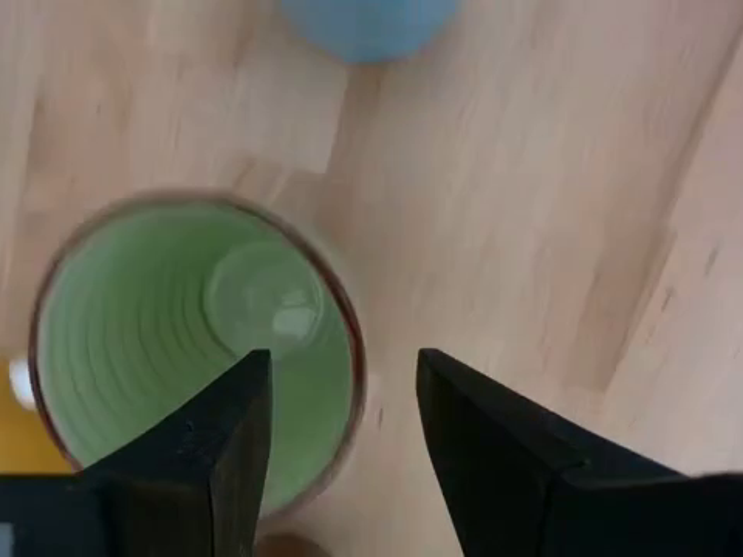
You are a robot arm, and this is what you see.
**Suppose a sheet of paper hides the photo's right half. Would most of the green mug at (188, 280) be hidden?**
No

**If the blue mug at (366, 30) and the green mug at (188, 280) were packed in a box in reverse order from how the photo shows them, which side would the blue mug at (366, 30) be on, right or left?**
Left

